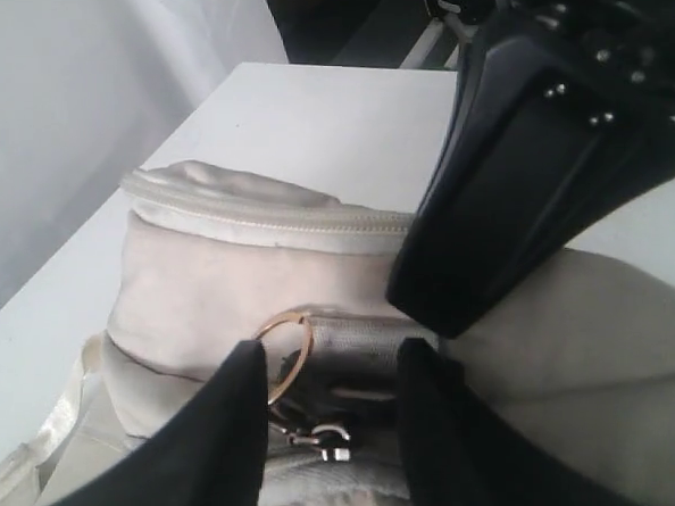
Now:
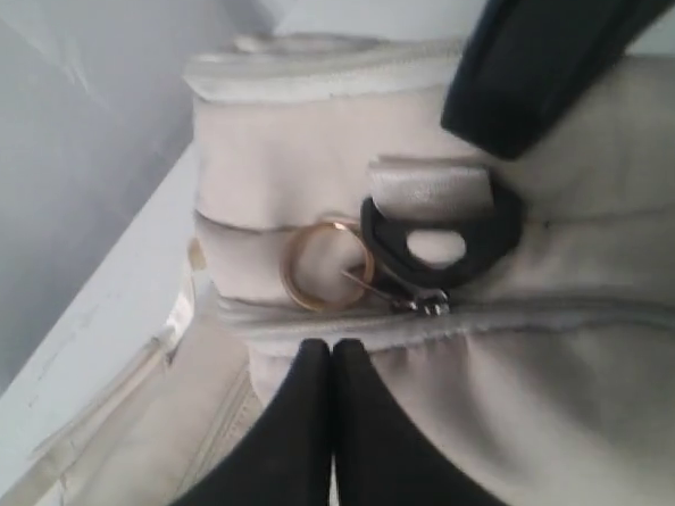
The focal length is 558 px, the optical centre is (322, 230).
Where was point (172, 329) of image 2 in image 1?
[47, 436]
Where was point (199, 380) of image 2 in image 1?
out of view
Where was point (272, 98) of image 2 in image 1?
[213, 235]
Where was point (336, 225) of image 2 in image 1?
hidden
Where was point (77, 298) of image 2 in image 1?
out of view
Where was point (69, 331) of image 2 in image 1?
out of view
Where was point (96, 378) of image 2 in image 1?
out of view
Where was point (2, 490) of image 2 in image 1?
out of view
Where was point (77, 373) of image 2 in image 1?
out of view
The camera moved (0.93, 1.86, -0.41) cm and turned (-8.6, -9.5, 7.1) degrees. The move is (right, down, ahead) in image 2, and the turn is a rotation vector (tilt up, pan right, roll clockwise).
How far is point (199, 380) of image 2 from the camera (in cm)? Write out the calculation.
Match in image 1: out of view, so can't triangulate
Depth: about 29.8 cm
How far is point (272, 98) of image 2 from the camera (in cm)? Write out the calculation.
Match in image 1: (213, 235)
Lens distortion: small
With the camera's turn undone = (213, 235) rotated by (8.6, 9.5, -7.1) degrees = (303, 159)
Shift in y = 159 - 98 = 61 px
Pixels from centre = 159 - 230 = -71 px
Depth = (focal length * move down - pixels from centre * move ahead) / shift = (558 * 1.86 - (-71) * (-0.41)) / 61 = (1037.88 - 29.11) / 61 = 1008.77 / 61 = 16.5 cm
